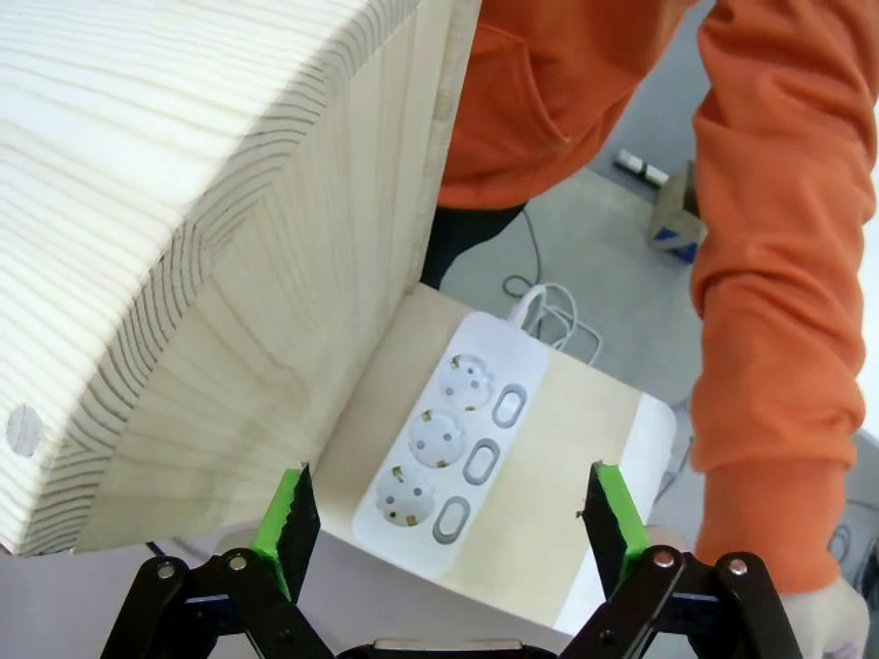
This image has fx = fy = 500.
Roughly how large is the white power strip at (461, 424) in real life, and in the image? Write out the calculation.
Physical size ≈ 17.7 cm
Edges: (391, 561), (513, 326)
Size in the image = √((513 - 391)² + (561 - 326)²) = 265 px
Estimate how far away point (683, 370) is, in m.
1.423
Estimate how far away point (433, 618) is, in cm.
35.9
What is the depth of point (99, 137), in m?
0.074
